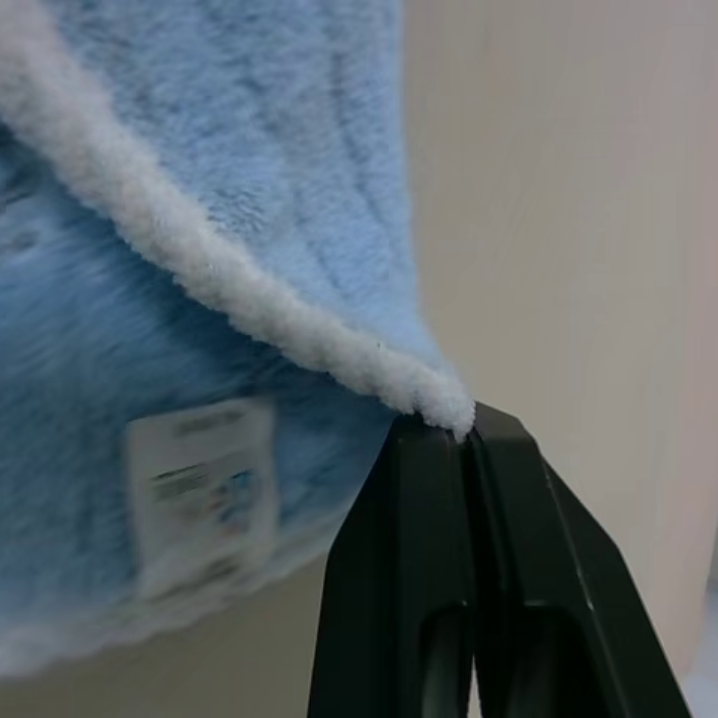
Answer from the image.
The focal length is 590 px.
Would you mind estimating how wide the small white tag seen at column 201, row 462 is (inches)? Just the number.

0.8

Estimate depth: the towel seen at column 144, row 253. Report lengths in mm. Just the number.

68

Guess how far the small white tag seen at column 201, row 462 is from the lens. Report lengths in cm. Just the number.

8.1

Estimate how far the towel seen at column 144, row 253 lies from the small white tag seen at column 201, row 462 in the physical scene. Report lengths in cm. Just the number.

3.0

